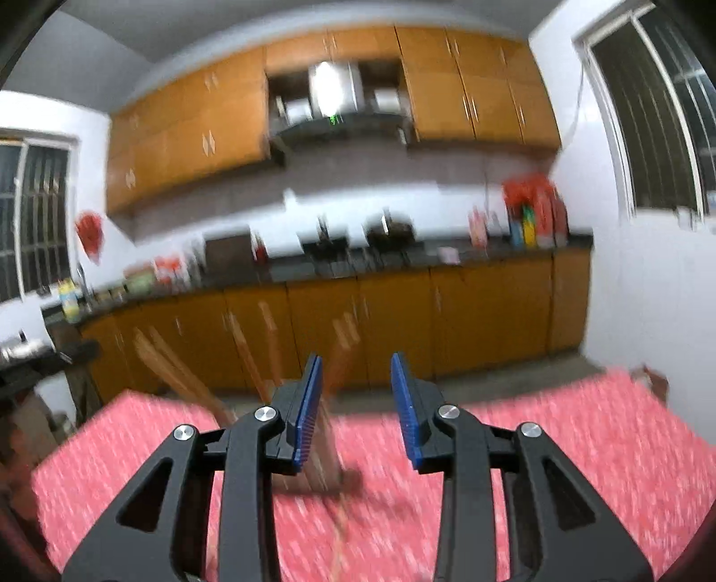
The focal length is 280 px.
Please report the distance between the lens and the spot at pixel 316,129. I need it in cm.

~143.2 cm.

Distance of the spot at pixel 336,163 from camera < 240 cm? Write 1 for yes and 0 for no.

1

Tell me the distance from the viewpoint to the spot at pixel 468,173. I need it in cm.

~179.2 cm.

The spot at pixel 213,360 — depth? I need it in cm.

~153.2 cm.

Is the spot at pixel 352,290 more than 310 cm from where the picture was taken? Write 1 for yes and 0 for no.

0

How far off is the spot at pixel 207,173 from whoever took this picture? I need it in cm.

~150.6 cm.

